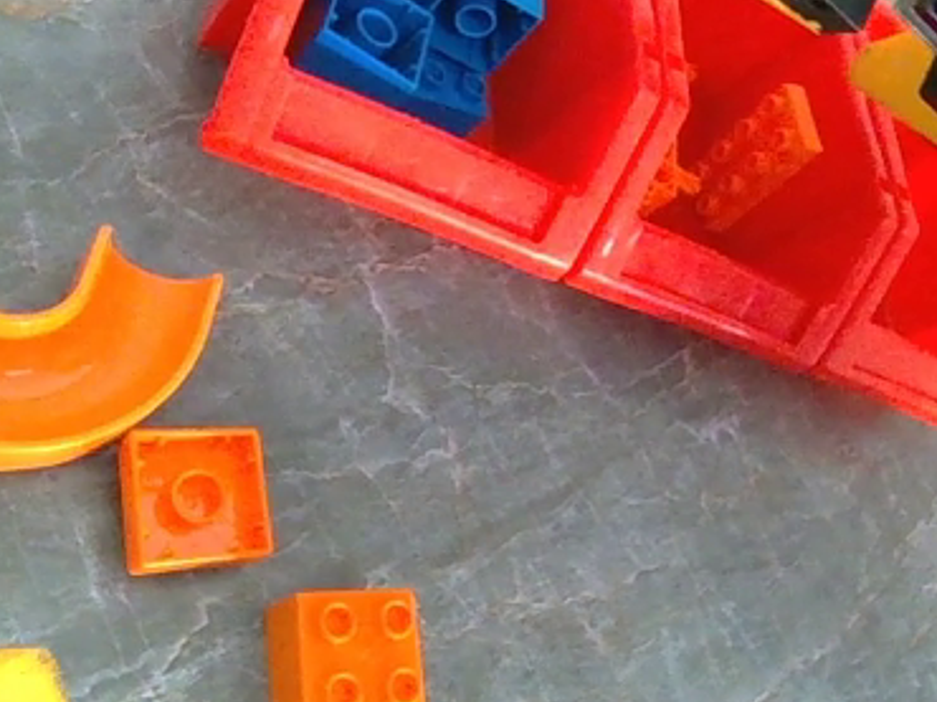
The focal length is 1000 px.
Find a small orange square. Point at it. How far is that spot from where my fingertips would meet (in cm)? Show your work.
Where the fingertips would meet: pixel (547, 695), depth: about 9.4 cm
Small orange square: pixel (196, 500), depth: about 23.6 cm
Ahead = object depth - fingertip depth = 23.6 - 9.4 = 14.2 cm
Right of the fingertips: about -8.2 cm
Down from the fingertips: about 0.7 cm
Total distance = sqrt(ahead^2 + right^2 + down^2) = sqrt(14.2^2 + (-8.2)^2 + 0.7^2) = 16.4 cm
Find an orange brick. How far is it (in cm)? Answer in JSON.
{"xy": [350, 700], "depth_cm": 22.7}
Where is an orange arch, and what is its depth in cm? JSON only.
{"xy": [29, 371], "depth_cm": 22.1}
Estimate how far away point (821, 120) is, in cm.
40.5
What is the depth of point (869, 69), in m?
0.370
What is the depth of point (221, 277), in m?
0.254
